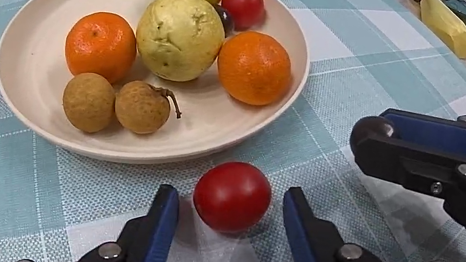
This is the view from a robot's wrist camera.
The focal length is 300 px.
How far is the red tomato @ 231,196 from me, looking through this camera, in cm? A rough figure will do. Spell it out.

Eleven centimetres

Does a 1.9 centimetres opening suffice to grasp the red tomato @ 231,196 across its width?

No

How far back from the lens is the cream plate @ 33,44, in cm? A rough figure will do. Spell it out.

Seventeen centimetres

